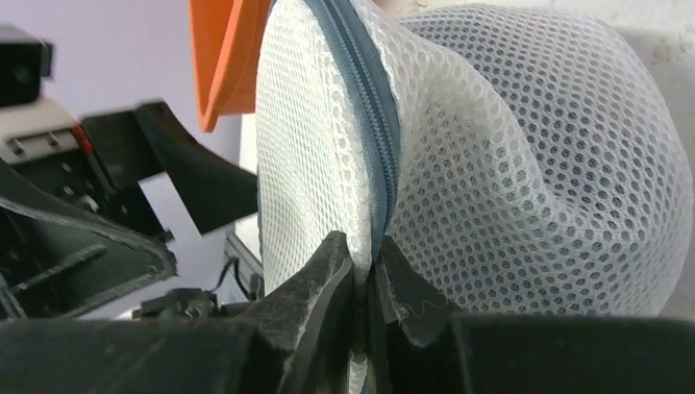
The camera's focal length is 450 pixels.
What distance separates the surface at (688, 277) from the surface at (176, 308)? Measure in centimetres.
48.0 cm
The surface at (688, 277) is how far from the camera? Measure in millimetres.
161 mm
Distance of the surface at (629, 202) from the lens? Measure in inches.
5.0 in
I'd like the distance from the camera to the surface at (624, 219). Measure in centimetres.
12.5 cm
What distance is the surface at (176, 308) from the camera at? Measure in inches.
20.1 in
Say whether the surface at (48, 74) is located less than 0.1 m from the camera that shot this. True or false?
false
